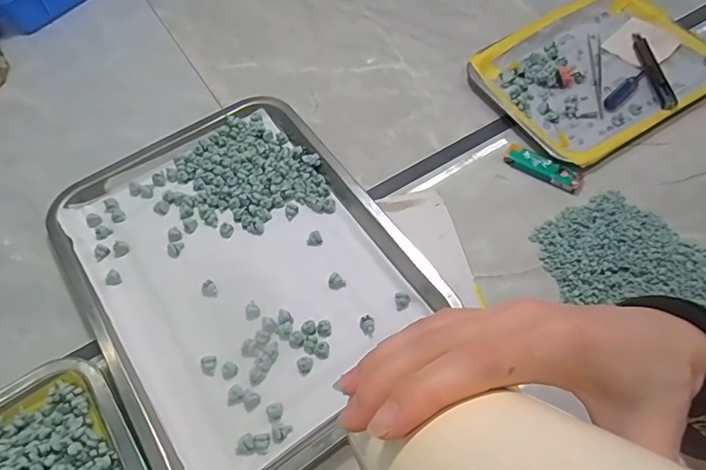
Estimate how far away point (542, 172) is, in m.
0.482
